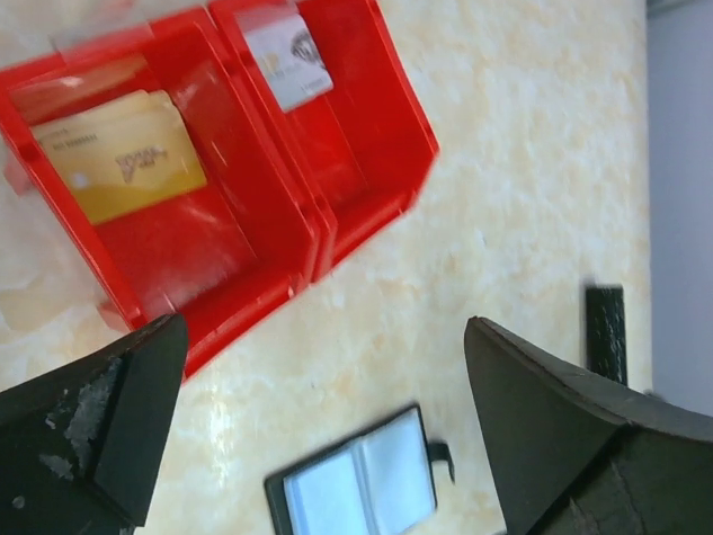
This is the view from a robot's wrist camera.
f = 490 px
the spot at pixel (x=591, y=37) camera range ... 26 inches
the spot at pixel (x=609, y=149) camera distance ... 27 inches
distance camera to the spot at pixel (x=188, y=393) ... 13 inches
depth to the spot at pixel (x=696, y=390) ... 29 inches
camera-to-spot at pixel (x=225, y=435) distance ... 13 inches
